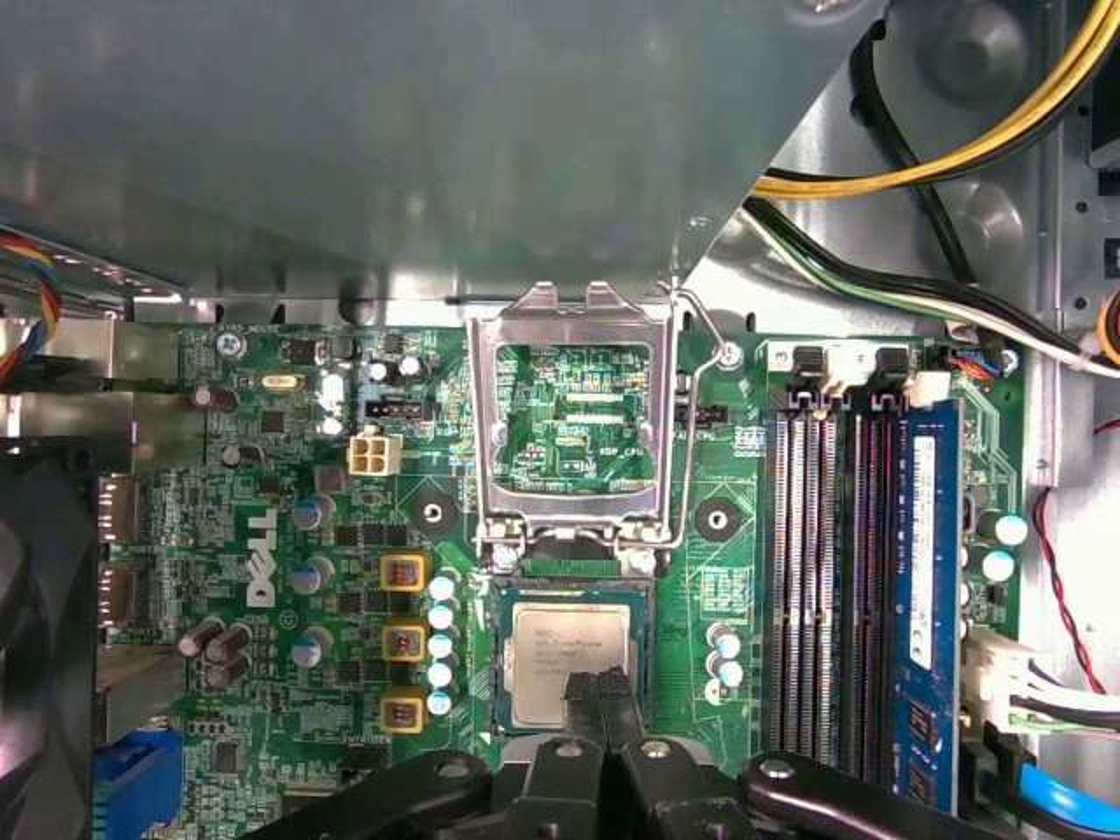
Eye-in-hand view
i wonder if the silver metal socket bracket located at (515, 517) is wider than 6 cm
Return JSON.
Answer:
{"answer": false}
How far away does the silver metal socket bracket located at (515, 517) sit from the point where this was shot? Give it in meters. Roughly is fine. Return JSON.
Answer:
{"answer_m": 0.18}
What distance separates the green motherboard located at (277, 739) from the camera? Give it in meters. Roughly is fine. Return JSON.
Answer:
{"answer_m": 0.18}
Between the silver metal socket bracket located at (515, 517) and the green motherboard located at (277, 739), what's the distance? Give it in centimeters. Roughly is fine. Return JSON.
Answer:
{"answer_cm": 9}
